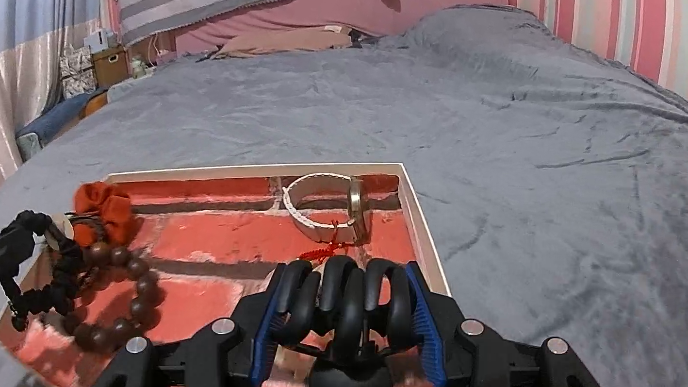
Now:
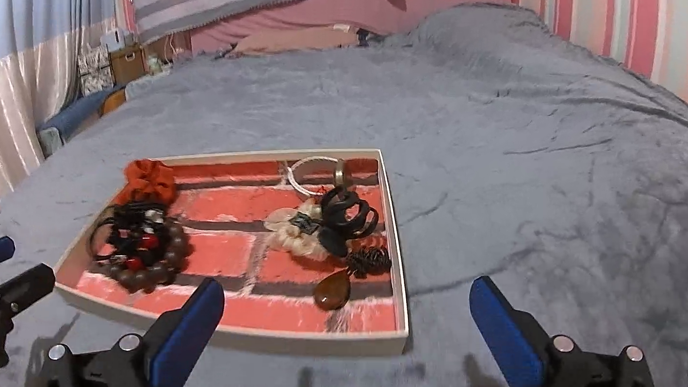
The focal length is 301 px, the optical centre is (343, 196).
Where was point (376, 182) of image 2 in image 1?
[397, 205]
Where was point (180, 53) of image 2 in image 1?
[164, 55]
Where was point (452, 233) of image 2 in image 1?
[501, 274]
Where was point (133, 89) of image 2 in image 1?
[114, 92]
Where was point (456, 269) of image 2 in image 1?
[515, 323]
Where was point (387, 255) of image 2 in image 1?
hidden
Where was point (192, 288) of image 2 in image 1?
hidden
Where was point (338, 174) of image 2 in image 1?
[354, 198]
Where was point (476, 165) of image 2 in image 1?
[510, 181]
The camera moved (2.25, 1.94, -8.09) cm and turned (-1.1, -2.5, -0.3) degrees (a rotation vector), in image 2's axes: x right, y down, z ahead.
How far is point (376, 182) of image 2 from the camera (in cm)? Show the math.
In image 1: (397, 205)
Lens distortion: small
With the camera's turn undone = (397, 205) rotated by (1.1, 2.5, 0.3) degrees = (411, 200)
Shift in x = 411 − 376 = 35 px
Pixels from centre = 411 − 343 = 68 px
Depth = (focal length × move right − pixels from centre × move ahead) / shift = (301 × 2.25 − 68 × (-8.09)) / 35 = (677.25 − (-550.12)) / 35 = 1227.37 / 35 = 35.1 cm
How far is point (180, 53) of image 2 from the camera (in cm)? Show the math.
In image 1: (164, 55)
Lens distortion: too large to triangulate
Depth ≈ 159.9 cm
